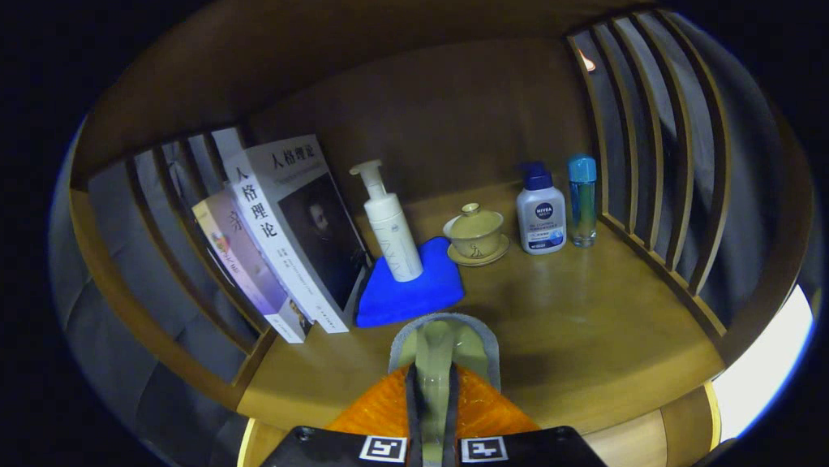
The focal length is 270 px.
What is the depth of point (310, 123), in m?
0.32
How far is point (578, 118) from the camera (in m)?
0.29
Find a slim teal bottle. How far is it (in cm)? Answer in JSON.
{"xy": [582, 163], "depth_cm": 25.5}
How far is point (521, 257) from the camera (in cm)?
34.8
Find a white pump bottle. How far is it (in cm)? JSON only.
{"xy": [384, 208], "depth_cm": 29.4}
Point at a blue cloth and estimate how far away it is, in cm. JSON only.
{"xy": [394, 301], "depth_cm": 30.4}
